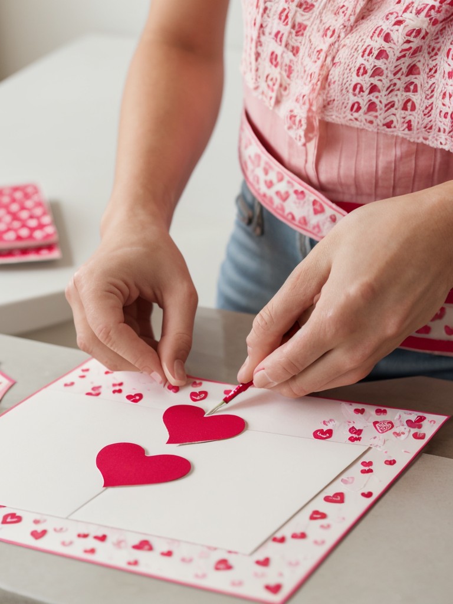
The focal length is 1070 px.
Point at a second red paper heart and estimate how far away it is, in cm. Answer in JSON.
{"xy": [199, 425], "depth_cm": 89.2}
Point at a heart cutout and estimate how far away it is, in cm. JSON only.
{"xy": [138, 466], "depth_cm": 84.0}
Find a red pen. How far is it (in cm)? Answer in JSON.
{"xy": [230, 396], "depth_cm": 92.8}
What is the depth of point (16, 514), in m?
0.800
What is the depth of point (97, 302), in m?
0.959
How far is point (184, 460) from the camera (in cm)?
84.8
